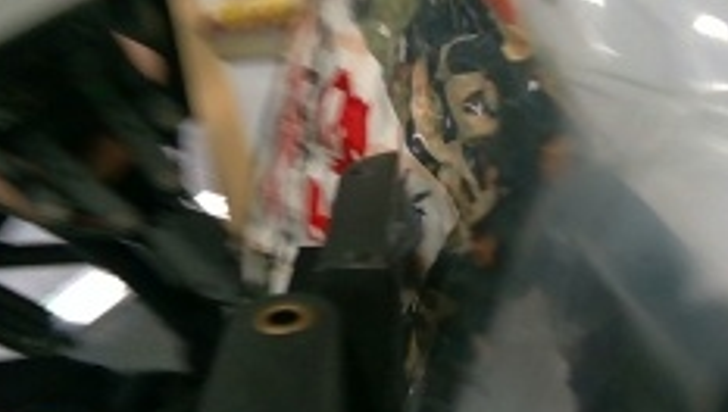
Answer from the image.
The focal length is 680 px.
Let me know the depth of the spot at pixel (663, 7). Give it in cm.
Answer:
21.3
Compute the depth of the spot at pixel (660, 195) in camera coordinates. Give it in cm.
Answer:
17.9
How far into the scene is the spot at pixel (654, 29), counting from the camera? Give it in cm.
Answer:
21.0
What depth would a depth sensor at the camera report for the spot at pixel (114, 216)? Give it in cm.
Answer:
22.8
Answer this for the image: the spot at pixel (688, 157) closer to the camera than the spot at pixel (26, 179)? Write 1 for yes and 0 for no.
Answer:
1
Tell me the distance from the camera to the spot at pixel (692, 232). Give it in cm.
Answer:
16.9
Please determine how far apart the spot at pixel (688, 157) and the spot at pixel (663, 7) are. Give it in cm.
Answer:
6.2
